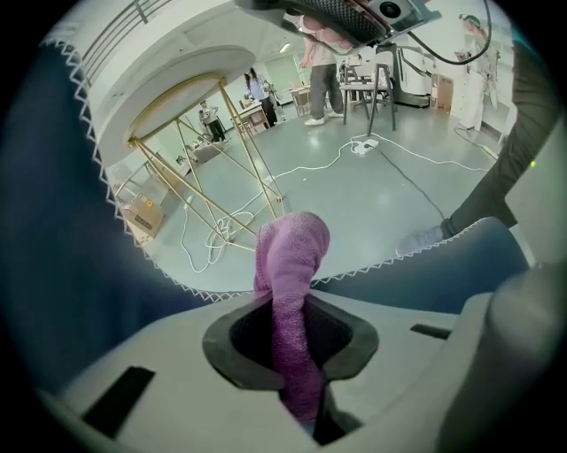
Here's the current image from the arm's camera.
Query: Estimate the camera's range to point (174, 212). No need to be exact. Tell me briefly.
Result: From where the picture was taken, point (174, 212) is about 1.40 m away.
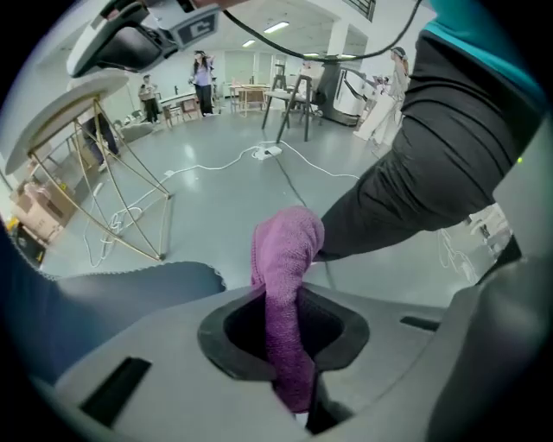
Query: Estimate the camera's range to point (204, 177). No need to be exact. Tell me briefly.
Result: From where the picture was taken, point (204, 177) is about 0.79 m away.
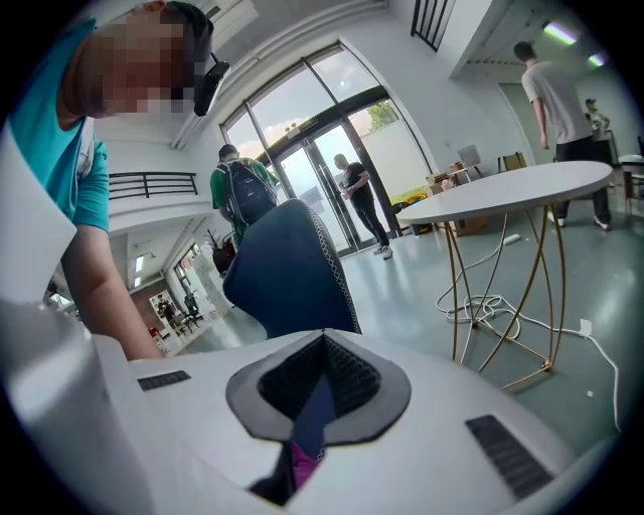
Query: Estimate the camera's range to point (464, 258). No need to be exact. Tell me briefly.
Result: From where the picture was taken, point (464, 258) is about 1.06 m away.
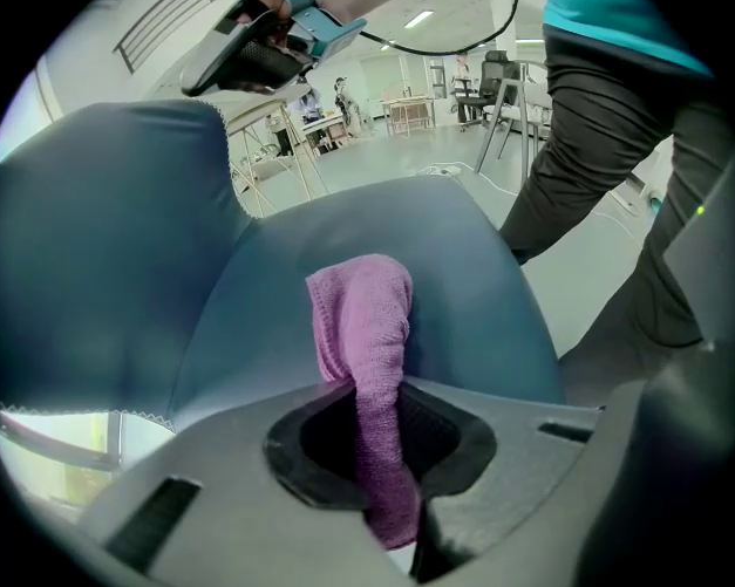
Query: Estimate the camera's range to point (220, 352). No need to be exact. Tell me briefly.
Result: From where the picture was taken, point (220, 352) is about 0.16 m away.
